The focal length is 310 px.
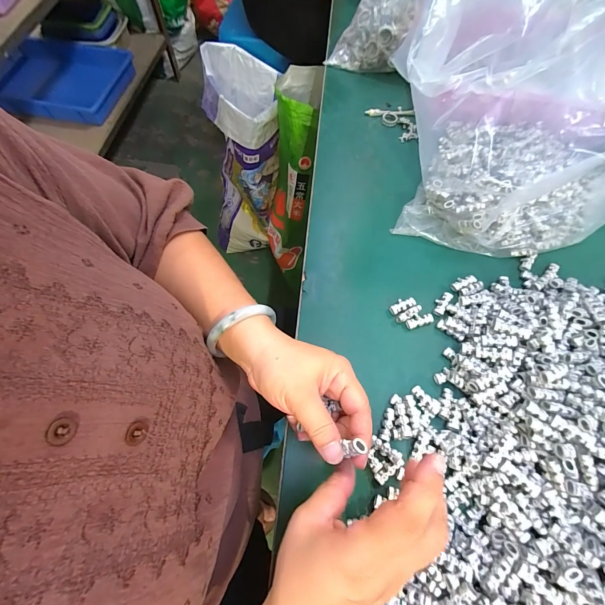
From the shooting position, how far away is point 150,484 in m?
0.179

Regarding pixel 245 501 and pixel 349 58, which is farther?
pixel 349 58

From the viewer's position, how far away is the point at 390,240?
0.390 m

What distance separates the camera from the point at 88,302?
175 mm

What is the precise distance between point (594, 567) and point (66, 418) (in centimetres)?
36.0

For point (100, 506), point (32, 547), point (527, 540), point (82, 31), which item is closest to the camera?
point (32, 547)

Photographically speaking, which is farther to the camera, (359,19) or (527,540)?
(359,19)

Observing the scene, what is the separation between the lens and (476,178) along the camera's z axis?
1.193ft

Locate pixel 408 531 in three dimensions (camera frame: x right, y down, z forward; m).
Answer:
(0.057, 0.124, 0.167)

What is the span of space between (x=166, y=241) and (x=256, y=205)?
2.157 feet

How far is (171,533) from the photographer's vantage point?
181 mm

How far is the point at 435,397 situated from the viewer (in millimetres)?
310

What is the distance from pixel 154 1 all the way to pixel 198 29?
15.35 inches

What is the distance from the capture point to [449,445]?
0.278 meters

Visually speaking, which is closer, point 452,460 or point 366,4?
point 452,460

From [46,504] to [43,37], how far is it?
1725mm

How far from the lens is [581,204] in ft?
1.318

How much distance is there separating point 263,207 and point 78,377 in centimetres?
81.2

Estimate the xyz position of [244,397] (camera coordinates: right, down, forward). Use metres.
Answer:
(-0.074, 0.120, 0.389)

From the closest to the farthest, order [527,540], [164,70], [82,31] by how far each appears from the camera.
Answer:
[527,540] < [82,31] < [164,70]

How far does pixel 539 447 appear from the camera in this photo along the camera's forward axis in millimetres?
264

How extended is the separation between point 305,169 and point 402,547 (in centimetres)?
68.1

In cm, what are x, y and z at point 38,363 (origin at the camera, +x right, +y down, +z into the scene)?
(-13.0, 3.0, 15.2)
